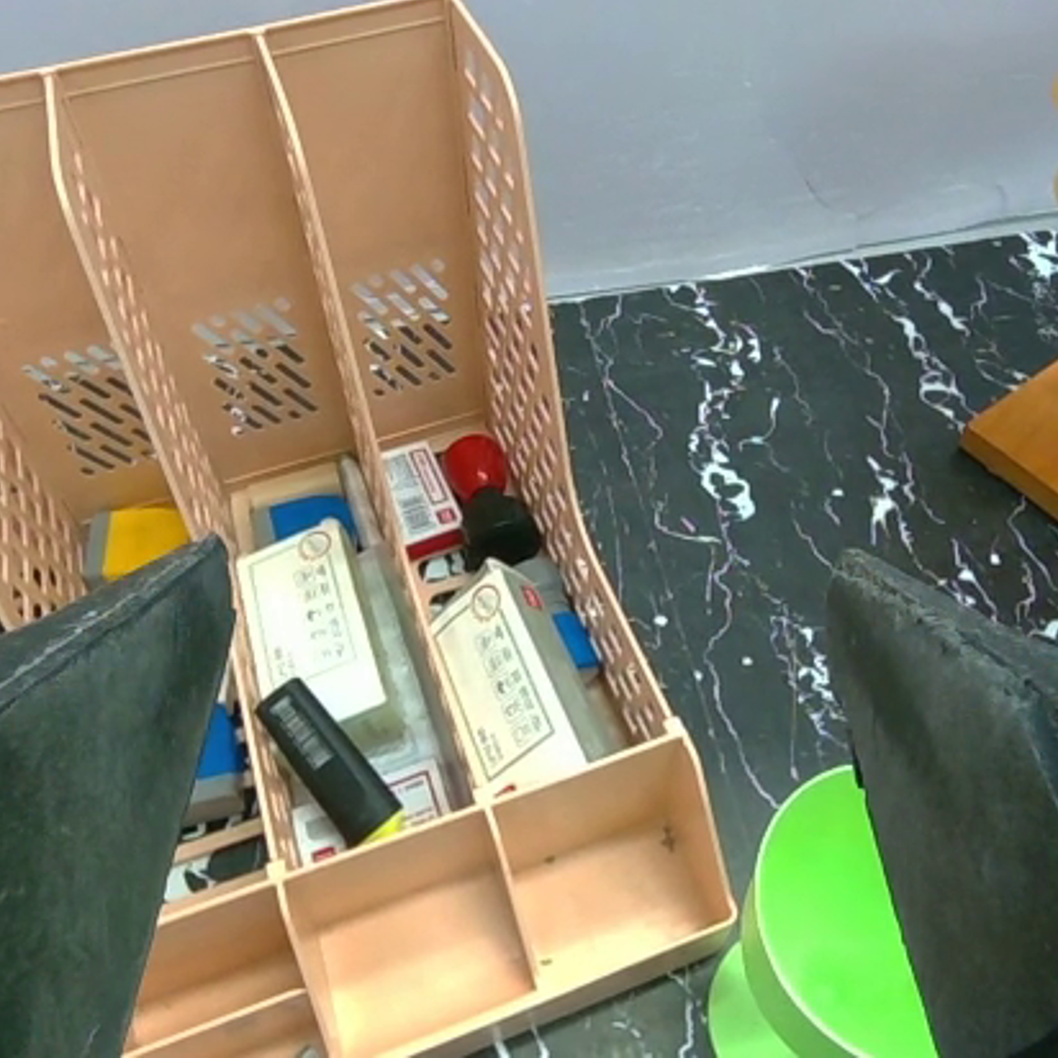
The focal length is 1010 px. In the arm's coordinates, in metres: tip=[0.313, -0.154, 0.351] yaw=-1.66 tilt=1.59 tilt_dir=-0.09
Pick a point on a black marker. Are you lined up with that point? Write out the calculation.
Black marker: pixel (332, 756)
Spot straight below the gripper: (537, 1049)
Offset right in the image ≈ -0.087 m
Offset up in the image ≈ 0.098 m
Image right, in the arm's axes = (cos(yaw), sin(yaw)) = (cos(-1.66), sin(-1.66)) = (-0.089, -0.996)
Image up, in the arm's axes = (-sin(yaw), cos(yaw)) = (0.996, -0.089)
Move = offset right * image right + offset up * image up = -0.087 * (-0.089, -0.996) + 0.098 * (0.996, -0.089) = (0.105, 0.078) m
Target = tip + move = (0.313, -0.154) + (0.105, 0.078) = (0.418, -0.076) m
Length of the move = sqrt(0.105^2 + 0.078^2) = 0.131 m
Lined up (within 0.02 m)? 0.131 >= 0.02, so no
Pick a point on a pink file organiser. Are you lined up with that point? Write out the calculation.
Pink file organiser: pixel (376, 286)
Spot straight below the gripper: (537, 1049)
Offset right in the image ≈ -0.083 m
Offset up in the image ≈ 0.314 m
Image right, in the arm's axes = (cos(yaw), sin(yaw)) = (cos(-1.66), sin(-1.66)) = (-0.089, -0.996)
Image up, in the arm's axes = (-sin(yaw), cos(yaw)) = (0.996, -0.089)
Move = offset right * image right + offset up * image up = -0.083 * (-0.089, -0.996) + 0.314 * (0.996, -0.089) = (0.320, 0.055) m
Target = tip + move = (0.313, -0.154) + (0.320, 0.055) = (0.633, -0.099) m
Length of the move = sqrt(0.320^2 + 0.055^2) = 0.325 m
Lined up (within 0.02 m)? 0.325 >= 0.02, so no
